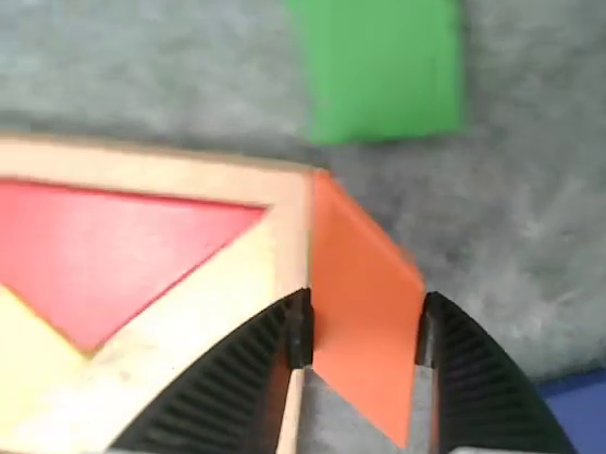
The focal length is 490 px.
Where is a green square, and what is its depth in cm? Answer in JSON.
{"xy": [381, 42], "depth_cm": 11.5}
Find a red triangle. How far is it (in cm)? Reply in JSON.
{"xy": [88, 256], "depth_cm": 13.3}
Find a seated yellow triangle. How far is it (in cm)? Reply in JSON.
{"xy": [37, 360], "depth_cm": 14.5}
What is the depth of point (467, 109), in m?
0.127
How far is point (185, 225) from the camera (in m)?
0.130
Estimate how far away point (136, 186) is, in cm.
12.6
